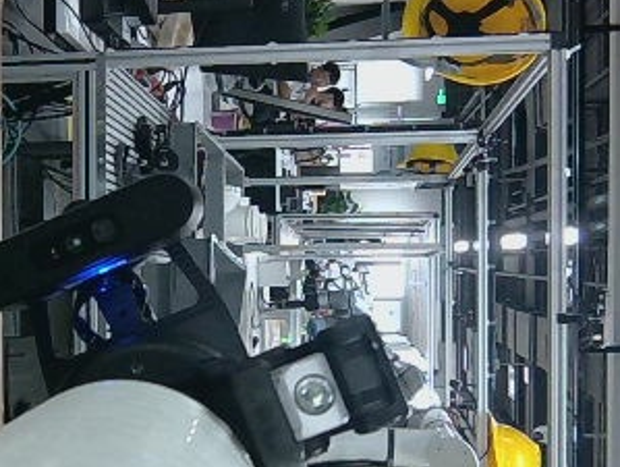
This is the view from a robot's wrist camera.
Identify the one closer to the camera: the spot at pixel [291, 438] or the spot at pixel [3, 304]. In the depth comparison of the spot at pixel [291, 438] and the spot at pixel [3, 304], the closer one is the spot at pixel [291, 438].
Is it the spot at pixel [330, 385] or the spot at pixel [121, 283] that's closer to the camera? The spot at pixel [330, 385] and the spot at pixel [121, 283] differ in depth, and the closer of them is the spot at pixel [330, 385].
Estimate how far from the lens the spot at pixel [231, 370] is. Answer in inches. The depth of the spot at pixel [231, 370] is 9.9 inches.
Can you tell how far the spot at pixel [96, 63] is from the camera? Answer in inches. Along the camera's viewing axis, the spot at pixel [96, 63] is 80.5 inches out.
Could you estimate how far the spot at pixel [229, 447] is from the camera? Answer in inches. The camera depth at the spot at pixel [229, 447] is 8.5 inches.
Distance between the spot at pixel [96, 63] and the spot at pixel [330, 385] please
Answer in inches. The vector from the spot at pixel [96, 63] to the spot at pixel [330, 385] has a length of 75.4 inches.
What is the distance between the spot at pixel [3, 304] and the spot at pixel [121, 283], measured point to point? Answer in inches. The 3D distance between the spot at pixel [3, 304] and the spot at pixel [121, 283] comes to 1.6 inches.
